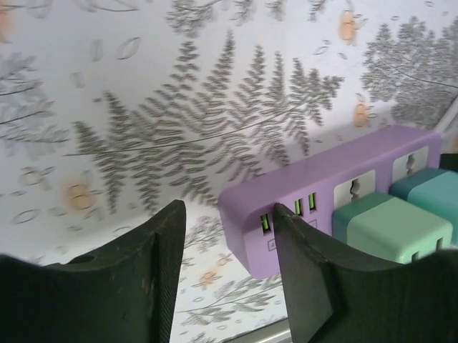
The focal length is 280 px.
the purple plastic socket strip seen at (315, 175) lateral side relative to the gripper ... right
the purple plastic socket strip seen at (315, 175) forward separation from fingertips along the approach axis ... 1 in
